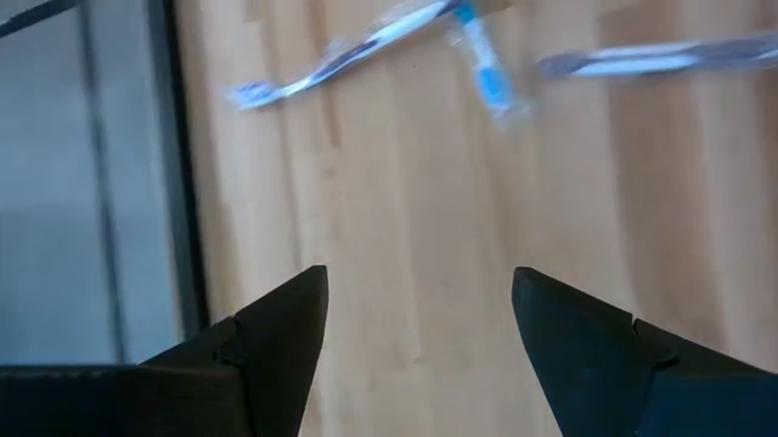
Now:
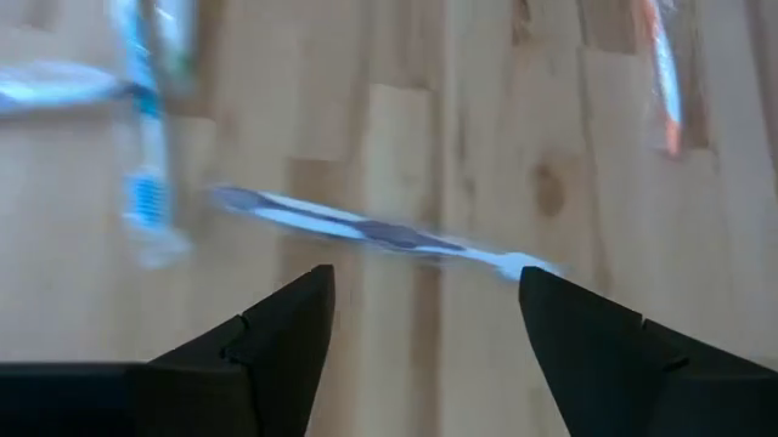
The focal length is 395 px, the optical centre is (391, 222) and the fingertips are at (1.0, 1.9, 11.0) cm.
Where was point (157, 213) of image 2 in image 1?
[500, 92]
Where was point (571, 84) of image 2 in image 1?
out of view
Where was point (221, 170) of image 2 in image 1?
[538, 45]
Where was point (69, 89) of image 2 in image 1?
[416, 17]
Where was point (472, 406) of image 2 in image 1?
out of view
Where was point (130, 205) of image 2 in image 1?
[483, 90]
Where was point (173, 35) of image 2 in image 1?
out of view
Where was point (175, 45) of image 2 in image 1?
out of view
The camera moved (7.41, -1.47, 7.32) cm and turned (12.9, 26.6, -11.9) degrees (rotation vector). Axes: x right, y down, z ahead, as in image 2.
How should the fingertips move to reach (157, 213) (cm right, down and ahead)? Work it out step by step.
Match in image 1: (500, 92)
Lens distortion: small
Corrected for the turn = (500, 92) rotated by (-12.9, -26.6, 11.9) degrees = (327, 193)
Parallax in x = 327 - 157 = 170 px
Pixels from centre = 327 - 391 = -64 px
Depth = (focal length * move right - pixels from centre * move ahead) / parallax = (395 * 7.41 - (-64) * 7.32) / 170 = (2926.95 - (-468.48)) / 170 = 3395.43 / 170 = 20.0 cm
Right of the camera: about -12.0 cm
Down from the camera: about -0.5 cm
Offset = (right, down, depth) - fingertips = (-12.0, -0.5, 20.0) - (1.0, 1.9, 11.0) = (-13.0, -2.4, 9.0) cm
Is that point where the fingertips would close? no
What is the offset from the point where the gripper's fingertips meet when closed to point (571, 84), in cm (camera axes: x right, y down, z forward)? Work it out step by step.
Match in image 1: out of view, so can't triangulate
Depth by eye: about 25.0 cm
Right of the camera: about 11.6 cm
Down from the camera: about -8.8 cm
Offset = (right, down, depth) - fingertips = (11.6, -8.8, 25.0) - (1.0, 1.9, 11.0) = (10.6, -10.7, 14.0) cm
Is that point where the fingertips would close? no
